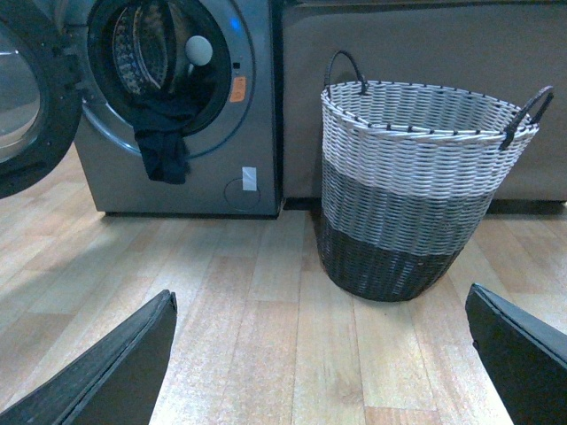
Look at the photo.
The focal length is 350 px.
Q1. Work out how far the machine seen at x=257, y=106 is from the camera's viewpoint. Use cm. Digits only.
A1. 95.7

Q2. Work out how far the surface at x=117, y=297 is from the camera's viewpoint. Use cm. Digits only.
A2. 87.8

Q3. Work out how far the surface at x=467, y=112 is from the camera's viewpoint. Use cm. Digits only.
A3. 88.7

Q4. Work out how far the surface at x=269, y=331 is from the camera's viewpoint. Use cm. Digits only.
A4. 77.8

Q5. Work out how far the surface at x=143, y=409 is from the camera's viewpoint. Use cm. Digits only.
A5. 8.3

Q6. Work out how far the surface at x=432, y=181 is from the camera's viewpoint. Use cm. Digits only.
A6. 66.5

